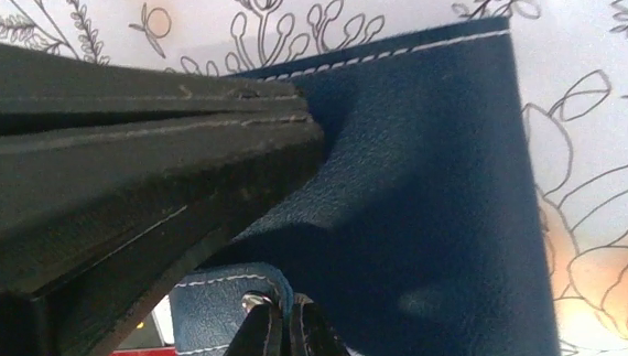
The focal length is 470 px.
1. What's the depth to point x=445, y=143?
8.8 centimeters
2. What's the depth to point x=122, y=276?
8.4 centimeters
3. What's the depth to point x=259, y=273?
9.8 centimeters
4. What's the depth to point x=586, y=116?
9.1 centimeters
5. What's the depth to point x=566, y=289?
10.1 centimeters
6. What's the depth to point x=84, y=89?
6.4 centimeters
